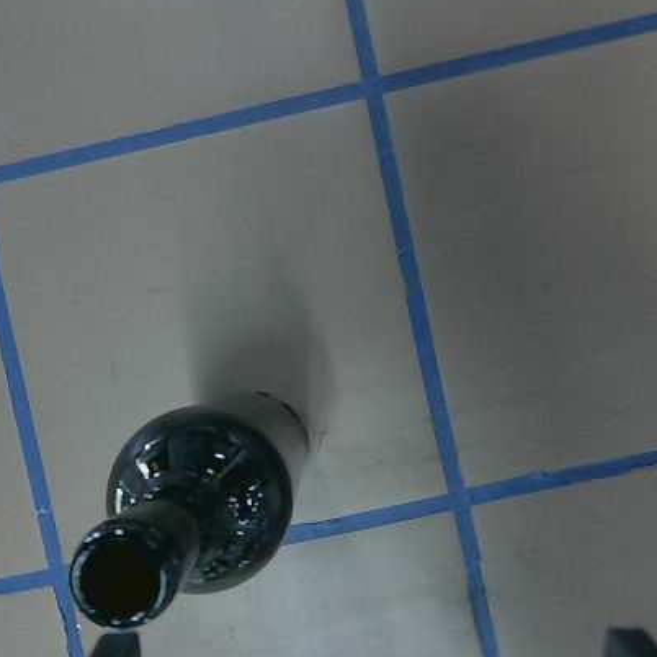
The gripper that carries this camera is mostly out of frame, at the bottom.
Relative to the gripper's fingertips, the bottle is positioned 5.0 centimetres to the left, 0.9 centimetres up and 10.6 centimetres forward.
